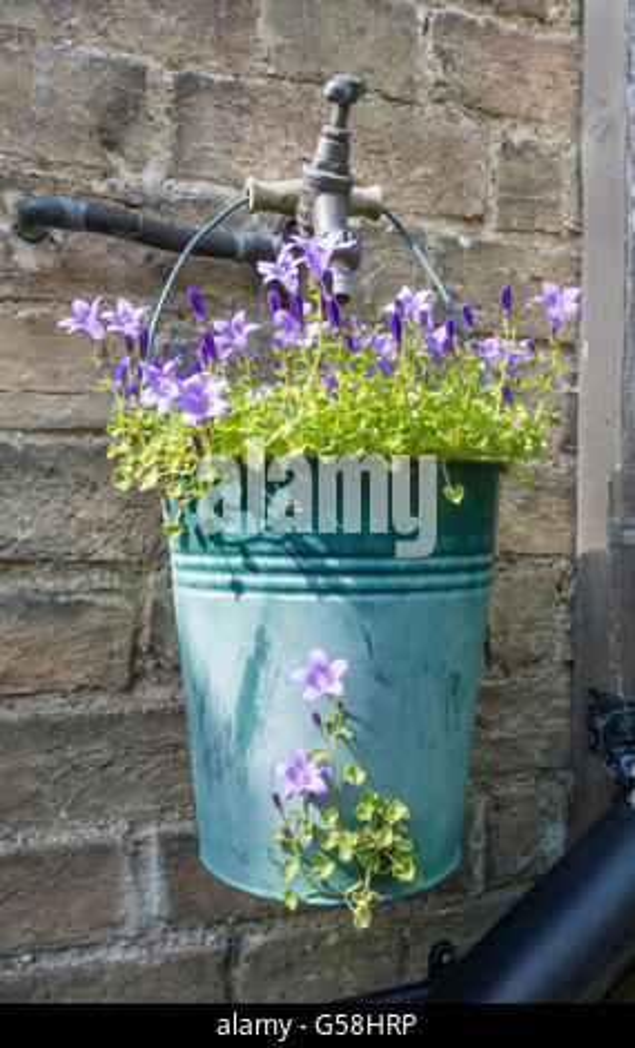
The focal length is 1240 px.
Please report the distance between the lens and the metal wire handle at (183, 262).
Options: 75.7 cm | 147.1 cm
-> 75.7 cm
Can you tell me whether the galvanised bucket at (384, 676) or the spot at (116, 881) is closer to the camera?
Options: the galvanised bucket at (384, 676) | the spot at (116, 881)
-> the galvanised bucket at (384, 676)
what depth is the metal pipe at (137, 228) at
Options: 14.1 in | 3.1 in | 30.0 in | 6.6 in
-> 30.0 in
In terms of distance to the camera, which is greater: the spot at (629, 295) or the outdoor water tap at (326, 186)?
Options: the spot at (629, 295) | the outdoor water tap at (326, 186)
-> the spot at (629, 295)
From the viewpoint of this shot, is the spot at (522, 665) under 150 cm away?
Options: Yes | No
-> Yes
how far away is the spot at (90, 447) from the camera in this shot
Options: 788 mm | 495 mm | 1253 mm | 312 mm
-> 788 mm
